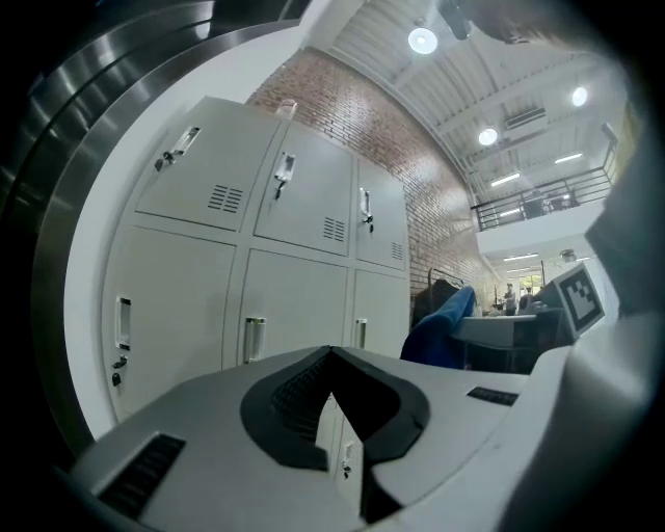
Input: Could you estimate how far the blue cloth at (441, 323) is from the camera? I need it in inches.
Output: The depth is 4.9 in.
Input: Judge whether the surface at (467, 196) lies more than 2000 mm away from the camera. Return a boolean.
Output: true
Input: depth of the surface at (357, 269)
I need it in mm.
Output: 462 mm.
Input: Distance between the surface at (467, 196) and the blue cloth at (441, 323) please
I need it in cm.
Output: 555.2 cm
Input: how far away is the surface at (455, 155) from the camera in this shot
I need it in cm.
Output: 327.6 cm.
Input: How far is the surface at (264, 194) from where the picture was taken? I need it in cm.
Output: It's 34.3 cm away.
